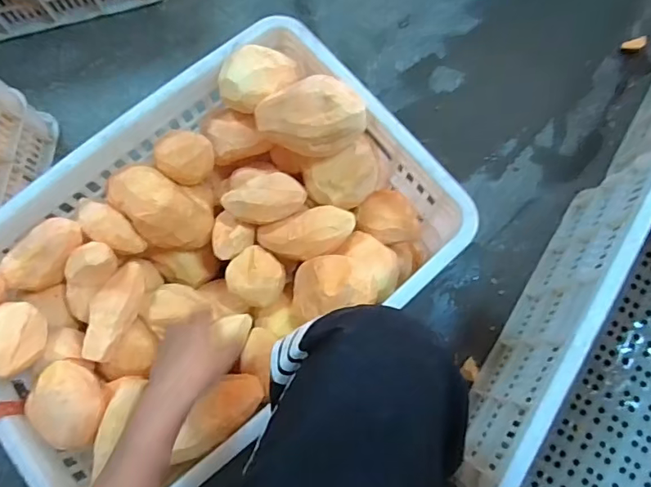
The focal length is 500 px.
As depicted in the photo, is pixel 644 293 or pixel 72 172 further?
pixel 644 293

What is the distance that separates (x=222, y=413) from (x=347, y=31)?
2.322ft

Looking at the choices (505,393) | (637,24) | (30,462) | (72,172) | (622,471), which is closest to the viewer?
(30,462)

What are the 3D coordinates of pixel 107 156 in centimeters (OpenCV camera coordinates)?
(-25.4, -10.1, 58.2)

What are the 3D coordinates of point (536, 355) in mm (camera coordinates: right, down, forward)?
(265, 142, 629)

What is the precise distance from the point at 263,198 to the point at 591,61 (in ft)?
2.24

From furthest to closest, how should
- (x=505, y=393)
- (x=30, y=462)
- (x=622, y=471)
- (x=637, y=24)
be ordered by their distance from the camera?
1. (x=637, y=24)
2. (x=622, y=471)
3. (x=505, y=393)
4. (x=30, y=462)

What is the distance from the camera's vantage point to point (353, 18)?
0.92 metres

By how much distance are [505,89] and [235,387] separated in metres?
0.70

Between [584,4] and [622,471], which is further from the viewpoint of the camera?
[584,4]

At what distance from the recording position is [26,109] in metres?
0.79

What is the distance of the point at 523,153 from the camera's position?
854 mm

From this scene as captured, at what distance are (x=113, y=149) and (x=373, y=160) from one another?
30.3cm

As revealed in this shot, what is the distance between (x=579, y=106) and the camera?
2.855 ft

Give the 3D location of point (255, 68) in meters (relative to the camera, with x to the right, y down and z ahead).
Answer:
(-0.078, -0.195, 0.555)

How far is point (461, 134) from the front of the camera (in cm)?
87.0

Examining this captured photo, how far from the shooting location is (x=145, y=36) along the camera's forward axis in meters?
0.89

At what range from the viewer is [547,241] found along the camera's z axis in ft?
2.63

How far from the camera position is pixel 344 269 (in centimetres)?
54.6

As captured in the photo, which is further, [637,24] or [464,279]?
[637,24]

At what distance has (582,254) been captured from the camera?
0.67 metres

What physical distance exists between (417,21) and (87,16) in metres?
0.60

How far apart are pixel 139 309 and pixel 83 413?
0.421ft
